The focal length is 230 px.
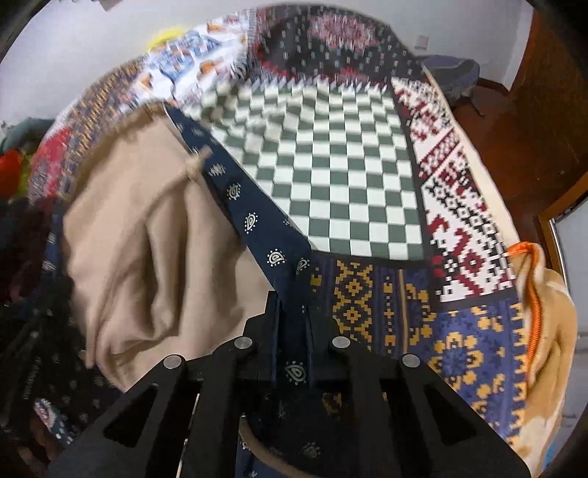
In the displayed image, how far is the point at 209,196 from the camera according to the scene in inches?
5.02

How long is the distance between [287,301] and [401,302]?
3.23 inches

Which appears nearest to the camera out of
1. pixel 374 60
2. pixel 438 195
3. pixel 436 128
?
pixel 438 195

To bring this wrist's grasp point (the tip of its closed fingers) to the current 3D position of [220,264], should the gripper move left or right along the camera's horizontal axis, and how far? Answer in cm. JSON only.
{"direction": "left", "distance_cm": 3.8}

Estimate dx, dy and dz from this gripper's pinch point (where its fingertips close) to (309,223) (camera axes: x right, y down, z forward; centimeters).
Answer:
(1.5, -5.1, 3.3)

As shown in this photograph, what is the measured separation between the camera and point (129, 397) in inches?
1.73

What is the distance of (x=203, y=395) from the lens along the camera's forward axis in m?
0.050

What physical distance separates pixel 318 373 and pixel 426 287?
11.5cm

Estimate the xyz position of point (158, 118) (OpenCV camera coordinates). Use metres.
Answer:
(-0.113, -0.110, 0.154)

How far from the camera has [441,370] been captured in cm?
10.8

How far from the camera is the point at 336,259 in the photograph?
14.7cm

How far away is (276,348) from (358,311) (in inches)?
3.01

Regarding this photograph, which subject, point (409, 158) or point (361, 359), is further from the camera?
point (409, 158)

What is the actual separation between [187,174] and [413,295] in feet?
0.540

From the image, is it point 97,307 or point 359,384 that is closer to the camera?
point 359,384

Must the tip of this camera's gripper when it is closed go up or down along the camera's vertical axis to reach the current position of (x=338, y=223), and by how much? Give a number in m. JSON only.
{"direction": "up", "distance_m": 0.051}

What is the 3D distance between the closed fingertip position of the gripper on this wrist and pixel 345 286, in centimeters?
3.9

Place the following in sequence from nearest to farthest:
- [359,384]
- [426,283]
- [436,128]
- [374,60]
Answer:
[359,384], [426,283], [436,128], [374,60]

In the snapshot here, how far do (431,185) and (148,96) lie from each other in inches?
13.39

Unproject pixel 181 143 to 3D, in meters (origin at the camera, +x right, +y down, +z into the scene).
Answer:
(-0.072, -0.069, 0.134)

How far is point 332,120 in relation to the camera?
19.3 cm

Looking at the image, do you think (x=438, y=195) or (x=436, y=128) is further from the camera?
(x=436, y=128)

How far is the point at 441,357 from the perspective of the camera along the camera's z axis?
0.368 ft

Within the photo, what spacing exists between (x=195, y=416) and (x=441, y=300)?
0.160 metres

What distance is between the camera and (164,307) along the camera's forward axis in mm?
108

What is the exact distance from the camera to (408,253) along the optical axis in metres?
0.150

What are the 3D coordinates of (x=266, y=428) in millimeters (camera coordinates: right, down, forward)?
(-9, 87, 80)
